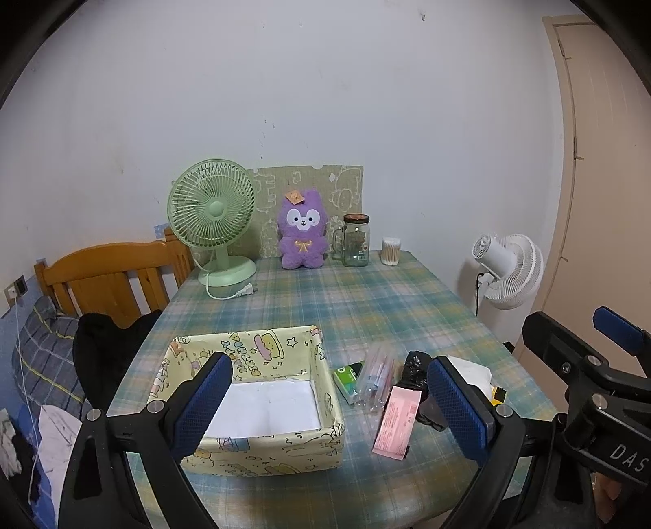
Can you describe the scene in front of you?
You are facing a table with a plaid cloth, set against a plain white wall. On it are a fan, a plush toy, a glass jar, an open patterned box and a cluster of small packets. A wooden chair stands on the left, and a second fan and a door are on the right.
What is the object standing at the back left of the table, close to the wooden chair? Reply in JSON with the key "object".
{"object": "green desk fan"}
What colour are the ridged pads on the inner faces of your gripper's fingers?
Dark blue
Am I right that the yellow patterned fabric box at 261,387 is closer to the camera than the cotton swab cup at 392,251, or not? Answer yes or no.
Yes.
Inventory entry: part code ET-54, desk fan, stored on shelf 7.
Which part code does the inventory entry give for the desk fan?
ET-54
